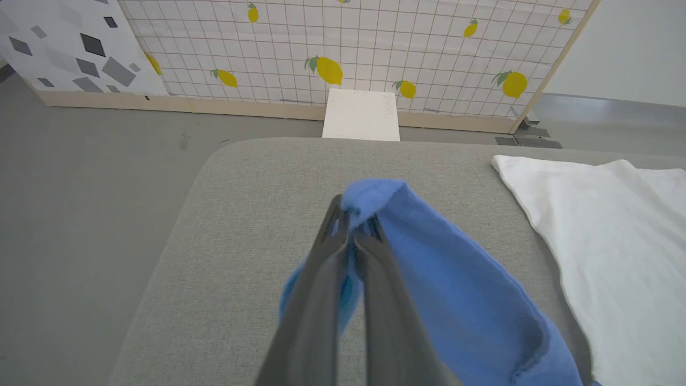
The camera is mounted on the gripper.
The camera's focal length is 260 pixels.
The z-distance from the camera to the spot at 169,313 is 11 inches.
In this image, the depth of the spot at 425,112 is roughly 37 inches.
Measured from the camera, the farther of the spot at 90,282 and the spot at 155,79 is the spot at 155,79.
The spot at 452,167 sits 15 inches from the camera.
From where the picture was taken, the spot at 293,64 is about 32 inches away.
In this image, the depth of the spot at 89,67 is roughly 34 inches.
Straight-line distance, the spot at 155,79 to the spot at 169,313: 37 inches.
The spot at 89,67 and the spot at 425,112 are 47 inches apart.
